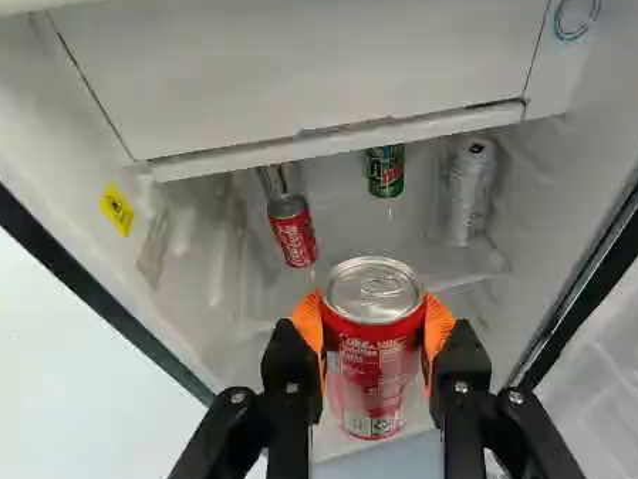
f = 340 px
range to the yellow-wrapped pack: not found
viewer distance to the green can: 0.599 m
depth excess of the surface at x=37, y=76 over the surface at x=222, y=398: 0.082 m
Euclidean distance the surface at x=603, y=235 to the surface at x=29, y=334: 1.317 m
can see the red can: yes
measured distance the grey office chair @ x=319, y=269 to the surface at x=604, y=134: no grey office chair visible
